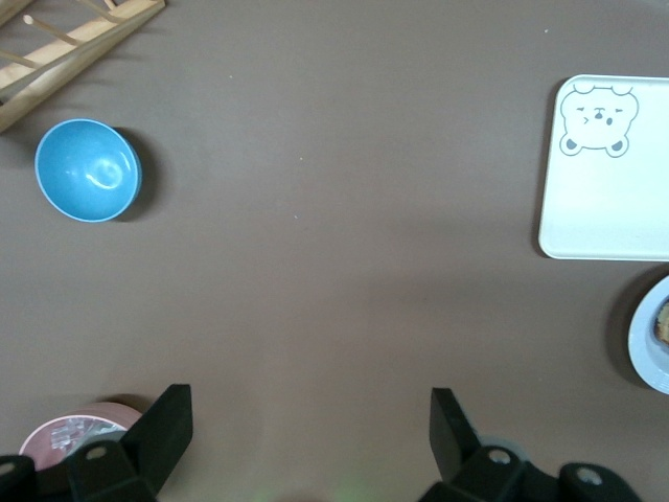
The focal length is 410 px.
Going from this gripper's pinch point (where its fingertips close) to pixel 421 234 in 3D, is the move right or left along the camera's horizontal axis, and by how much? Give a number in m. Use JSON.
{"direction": "right", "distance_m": 0.138}

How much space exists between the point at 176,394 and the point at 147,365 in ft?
1.90

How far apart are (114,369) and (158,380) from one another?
0.07 m

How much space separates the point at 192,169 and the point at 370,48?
0.31m

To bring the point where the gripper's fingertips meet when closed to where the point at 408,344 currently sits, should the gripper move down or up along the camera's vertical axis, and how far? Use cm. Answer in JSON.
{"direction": "down", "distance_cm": 8.1}

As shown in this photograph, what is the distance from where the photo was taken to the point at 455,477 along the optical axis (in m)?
0.09

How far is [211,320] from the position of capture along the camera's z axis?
0.63 meters

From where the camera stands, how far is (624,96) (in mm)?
584

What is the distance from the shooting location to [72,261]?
611mm

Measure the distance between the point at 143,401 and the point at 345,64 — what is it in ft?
2.00

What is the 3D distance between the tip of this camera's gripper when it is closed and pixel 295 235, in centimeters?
46.1

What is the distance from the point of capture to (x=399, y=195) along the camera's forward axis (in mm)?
606

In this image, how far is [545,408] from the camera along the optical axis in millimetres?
678

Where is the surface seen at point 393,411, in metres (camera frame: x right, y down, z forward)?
(0.093, 0.259, 0.671)

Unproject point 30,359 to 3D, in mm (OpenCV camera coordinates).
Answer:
(-487, 165, 637)

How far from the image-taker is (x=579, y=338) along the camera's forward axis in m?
0.66

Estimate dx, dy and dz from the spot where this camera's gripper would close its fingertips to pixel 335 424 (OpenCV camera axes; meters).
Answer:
(0.006, 0.218, 0.508)

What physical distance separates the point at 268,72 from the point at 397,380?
509 mm

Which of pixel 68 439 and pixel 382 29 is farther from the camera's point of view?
pixel 68 439

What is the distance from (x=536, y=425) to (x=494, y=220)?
0.36 m

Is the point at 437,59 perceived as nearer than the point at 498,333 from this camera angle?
Yes

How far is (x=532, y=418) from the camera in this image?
681 mm

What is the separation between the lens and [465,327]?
0.65 m

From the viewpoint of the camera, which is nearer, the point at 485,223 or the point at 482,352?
the point at 485,223

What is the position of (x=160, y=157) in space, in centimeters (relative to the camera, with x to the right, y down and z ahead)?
(-25.8, -14.3, 58.6)
